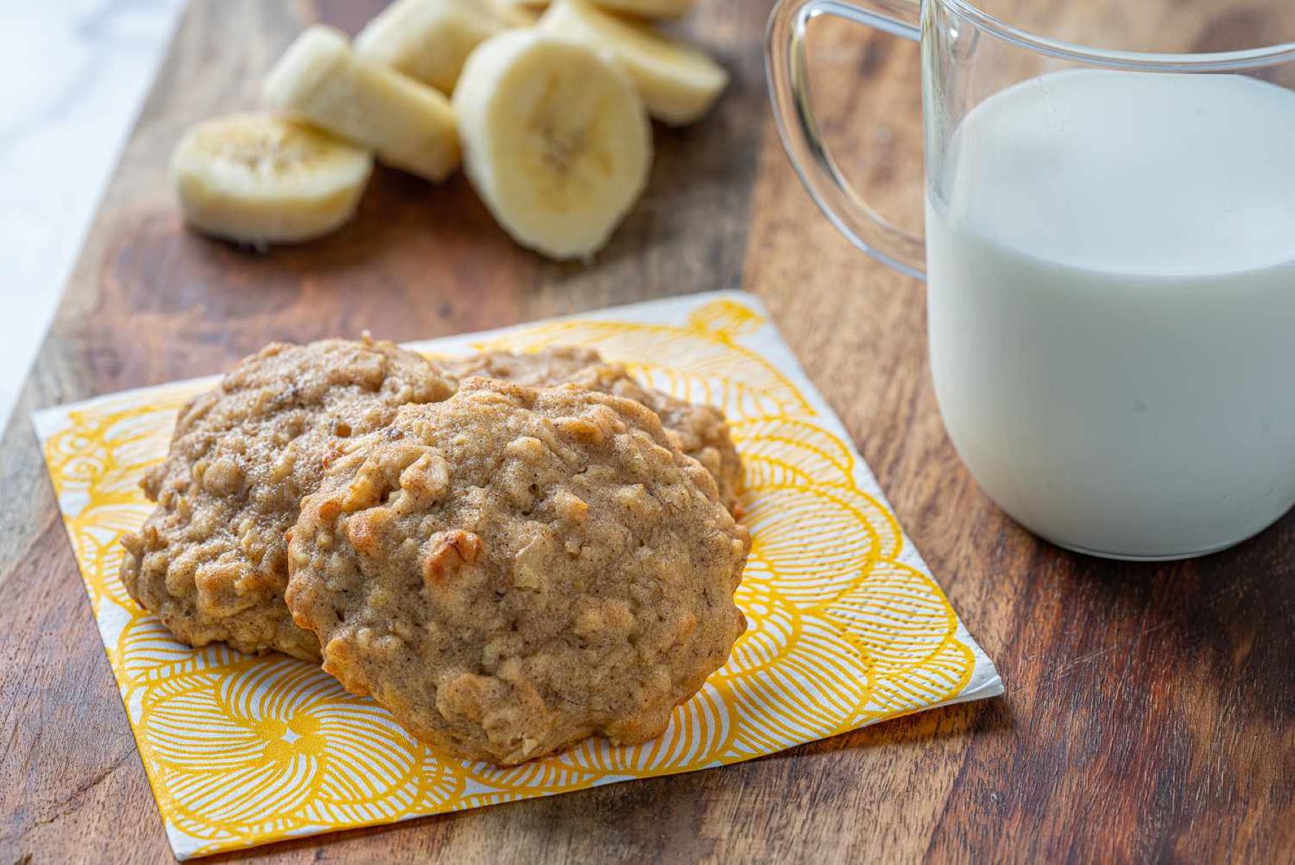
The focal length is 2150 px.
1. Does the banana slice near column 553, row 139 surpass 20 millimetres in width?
yes
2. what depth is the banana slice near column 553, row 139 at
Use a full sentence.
The banana slice near column 553, row 139 is at a depth of 36.1 centimetres.
